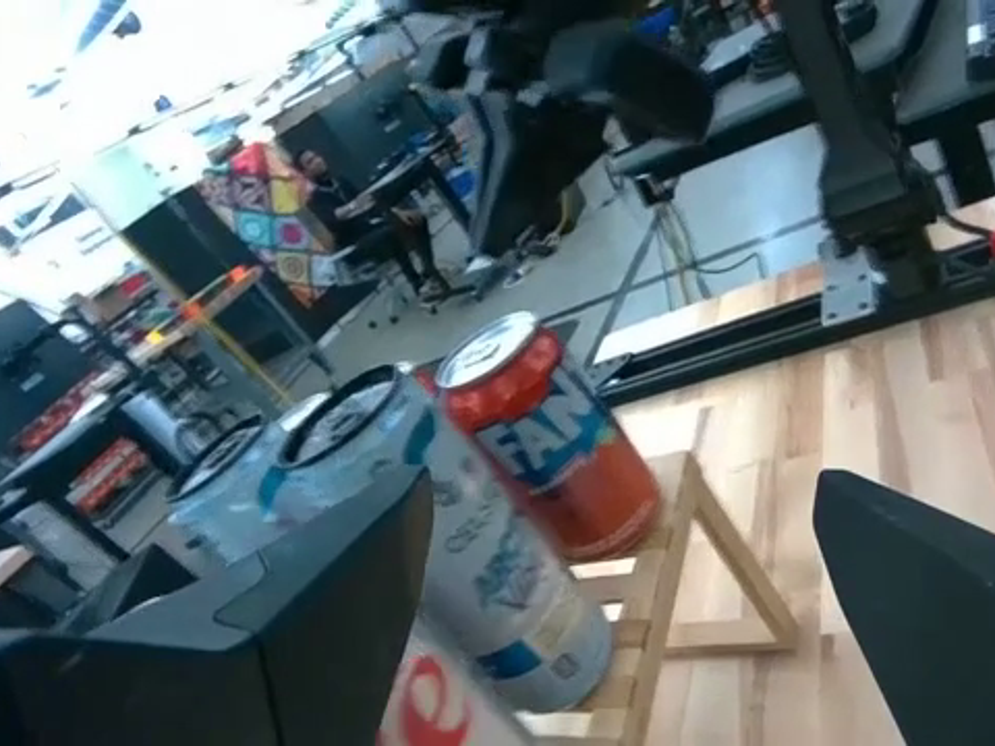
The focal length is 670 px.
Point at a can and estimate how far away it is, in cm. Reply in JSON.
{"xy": [523, 403], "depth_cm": 29.0}
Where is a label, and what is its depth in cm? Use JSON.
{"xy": [537, 444], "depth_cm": 29.8}
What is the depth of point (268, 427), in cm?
29.1
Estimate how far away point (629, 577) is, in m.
0.322
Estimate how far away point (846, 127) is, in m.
0.544
